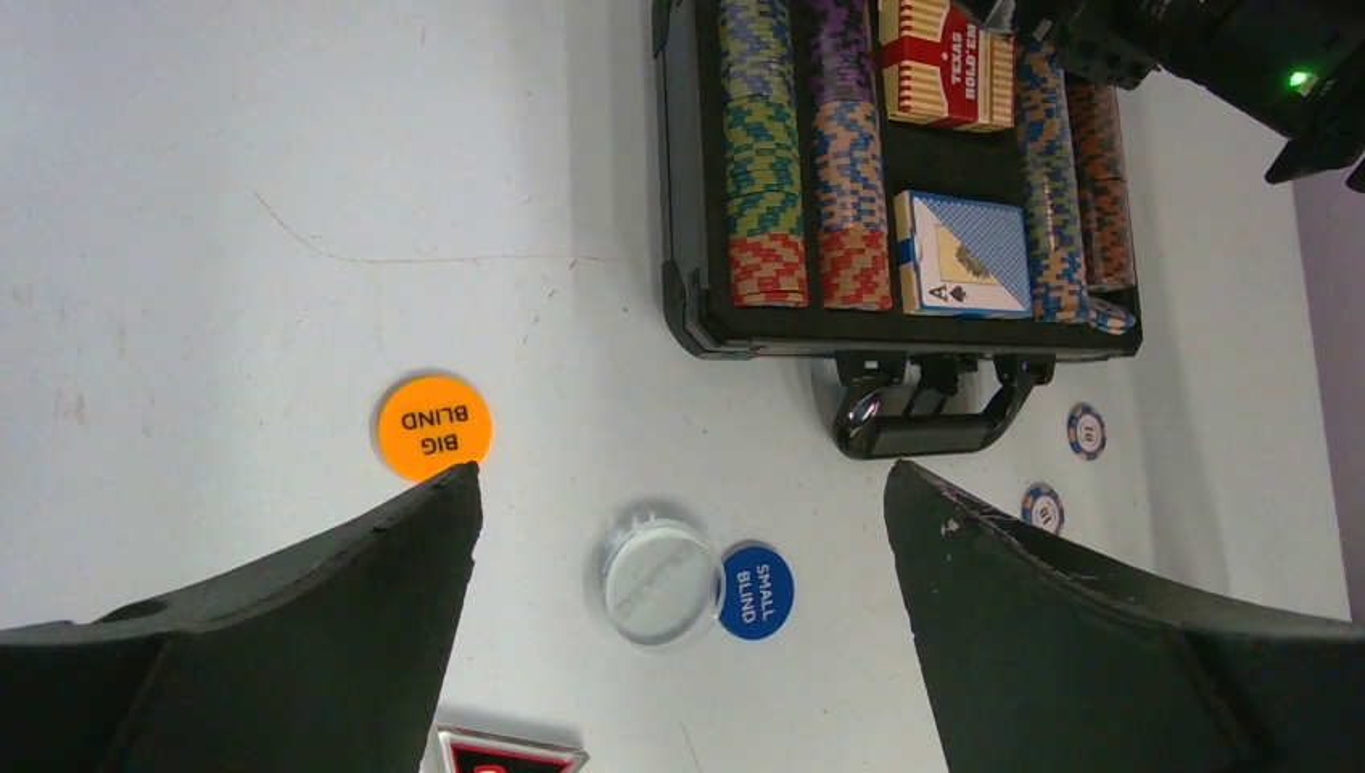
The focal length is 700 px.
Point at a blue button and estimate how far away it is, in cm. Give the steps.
Location: (760, 586)
Edges: (754, 640), (762, 546)
Size in pixels = √((762 - 754)² + (640 - 546)²) = 94 px
True size ≈ 5.0 cm
Depth = focal length × true size / size in pixels = 700 × 5.0 / 94 = 37.2 cm
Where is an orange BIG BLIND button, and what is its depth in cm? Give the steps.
Location: (433, 434)
Edges: (376, 443), (487, 407)
Size in pixels = √((487 - 376)² + (443 - 407)²) = 117 px
True size ≈ 4.9 cm
Depth = focal length × true size / size in pixels = 700 × 4.9 / 117 = 29.3 cm
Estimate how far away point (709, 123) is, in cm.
32.8
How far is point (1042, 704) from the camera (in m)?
0.083
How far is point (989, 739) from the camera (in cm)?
9.8
